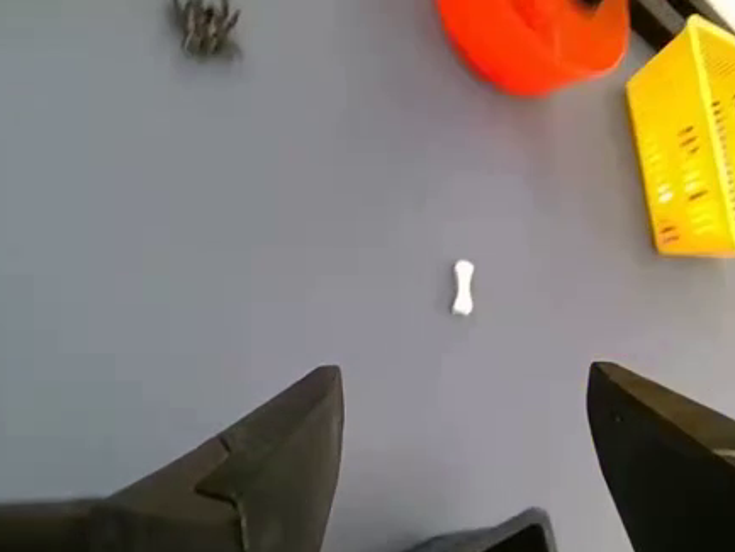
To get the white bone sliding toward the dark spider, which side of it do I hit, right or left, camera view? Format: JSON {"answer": "right"}
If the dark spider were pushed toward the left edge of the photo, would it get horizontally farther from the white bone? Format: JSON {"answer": "yes"}
